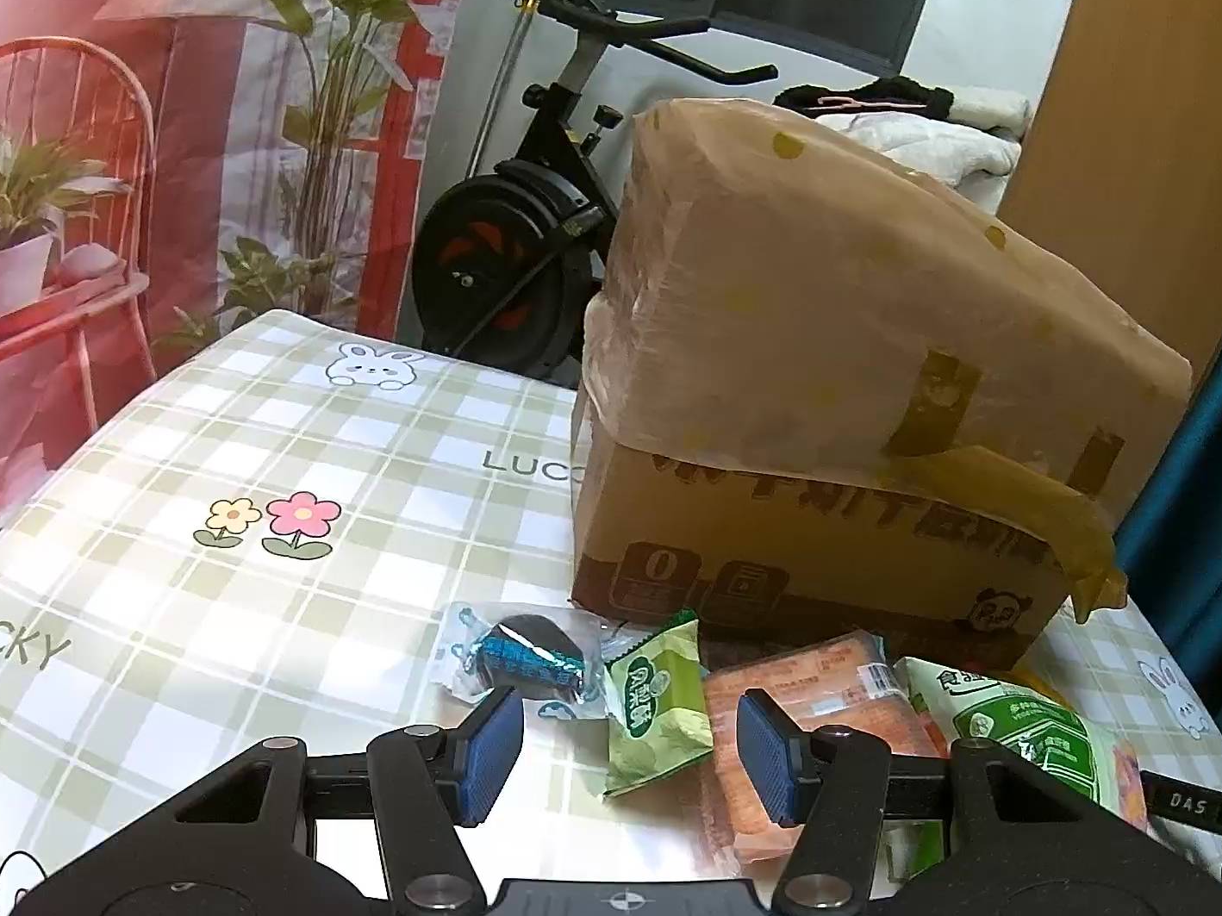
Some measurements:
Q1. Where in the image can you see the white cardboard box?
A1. I don't see a white cardboard box.

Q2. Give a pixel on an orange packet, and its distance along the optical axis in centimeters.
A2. (815, 682), 24 cm

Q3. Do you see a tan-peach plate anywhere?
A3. No.

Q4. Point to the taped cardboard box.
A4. (815, 381)

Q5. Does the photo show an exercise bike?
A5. Yes.

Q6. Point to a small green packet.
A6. (656, 717)

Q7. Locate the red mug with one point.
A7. There isn't a red mug in this view.

